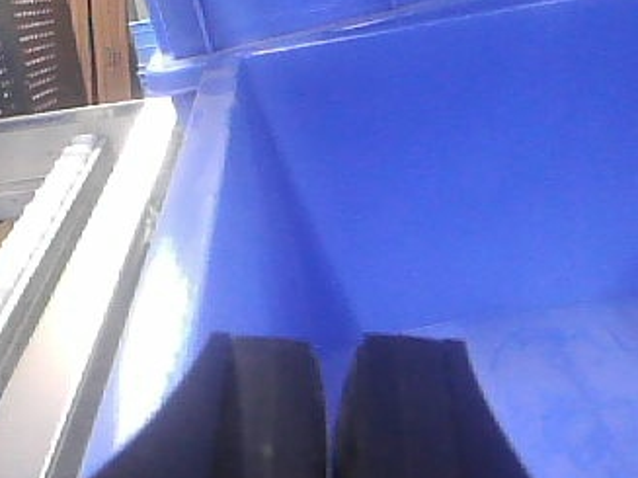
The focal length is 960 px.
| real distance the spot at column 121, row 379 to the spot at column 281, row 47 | 280 mm. |
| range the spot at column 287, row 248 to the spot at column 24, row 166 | 759 mm. |
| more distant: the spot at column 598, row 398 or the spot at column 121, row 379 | The spot at column 598, row 398. |
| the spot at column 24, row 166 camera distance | 1113 mm. |
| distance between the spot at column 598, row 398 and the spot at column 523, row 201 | 102 mm. |
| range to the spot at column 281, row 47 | 476 mm. |
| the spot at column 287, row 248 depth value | 434 mm. |
